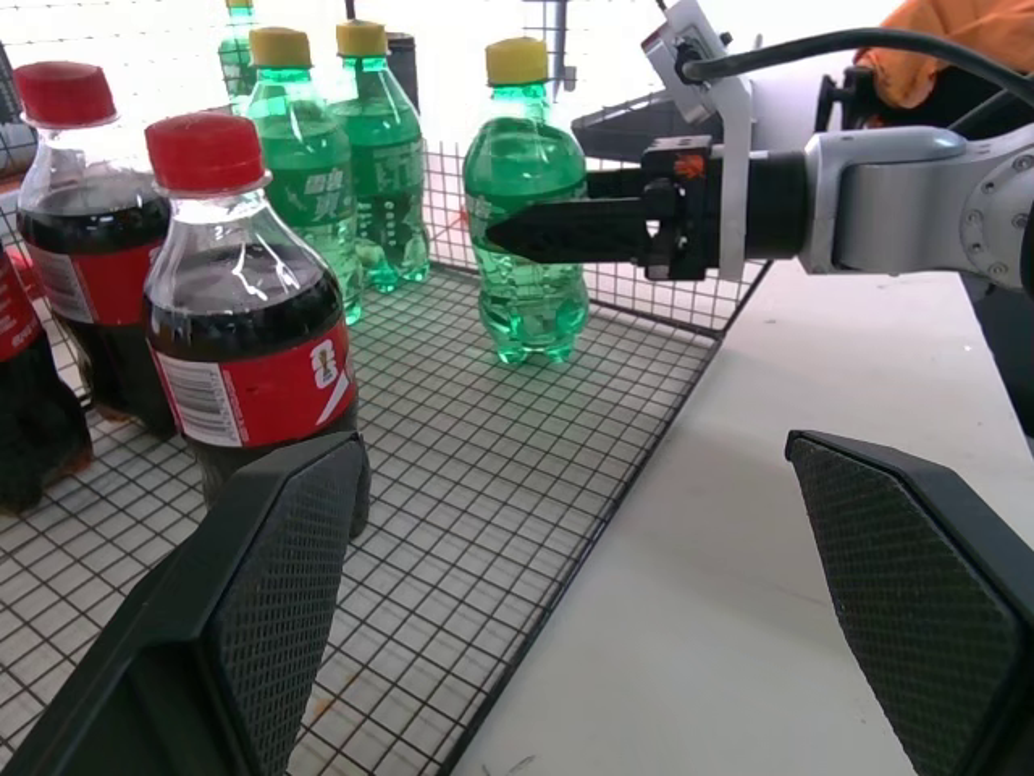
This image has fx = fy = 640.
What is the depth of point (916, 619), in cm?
7.1
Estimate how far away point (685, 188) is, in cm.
26.8
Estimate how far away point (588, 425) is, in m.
0.32
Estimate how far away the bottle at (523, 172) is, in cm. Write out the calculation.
True size ≈ 15.2 cm
Endpoints: (521, 39), (528, 353)
Apparent size = √((528 − 521)² + (353 − 39)²) = 314 px
Distance = focal length × true size / apparent size = 640 × 15.2 / 314 = 31.0 cm
